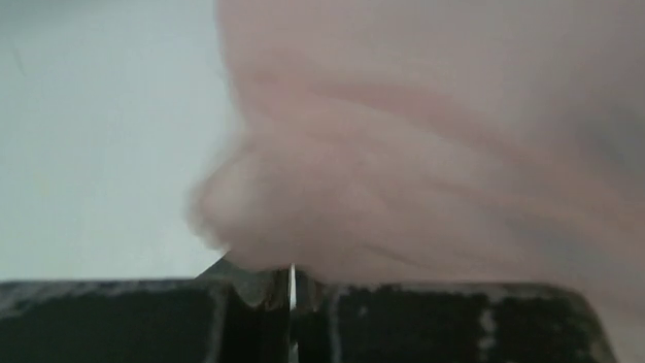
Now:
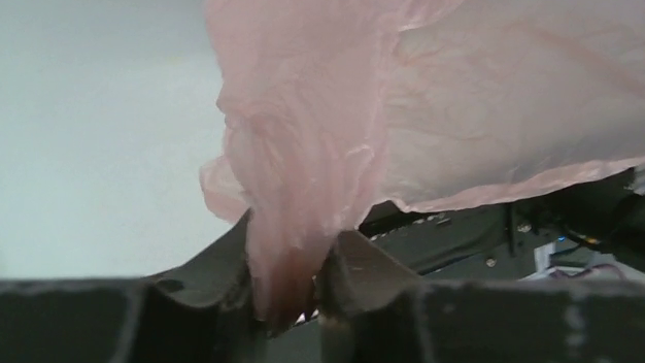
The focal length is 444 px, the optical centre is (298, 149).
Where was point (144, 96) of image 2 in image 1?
[19, 231]
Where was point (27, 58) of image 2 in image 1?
out of view
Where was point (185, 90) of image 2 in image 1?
[72, 209]
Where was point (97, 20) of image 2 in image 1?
out of view
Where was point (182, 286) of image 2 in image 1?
on the gripper
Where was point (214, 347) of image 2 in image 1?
on the gripper
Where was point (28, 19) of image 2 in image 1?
out of view
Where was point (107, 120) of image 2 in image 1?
out of view
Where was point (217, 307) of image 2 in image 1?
on the gripper
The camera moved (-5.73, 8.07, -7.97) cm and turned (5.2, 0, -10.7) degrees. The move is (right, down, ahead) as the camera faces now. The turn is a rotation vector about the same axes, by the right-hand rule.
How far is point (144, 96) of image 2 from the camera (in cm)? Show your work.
Match in image 1: (19, 231)
Lens distortion: small
With the camera's turn undone = (19, 231) rotated by (-5.2, 0, 10.7) degrees = (0, 219)
Shift in x = 0 - 144 = -144 px
Pixels from centre = 0 - 298 = -298 px
Depth = (focal length * move right - pixels from centre * move ahead) / shift = (444 * (-5.73) - (-298) * (-7.97)) / (-144) = (-2544.12 - 2375.06) / (-144) = -4919.18 / (-144) = 34.2 cm
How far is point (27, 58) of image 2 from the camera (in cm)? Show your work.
Match in image 1: out of view, so can't triangulate
Depth by eye ~ 30.4 cm
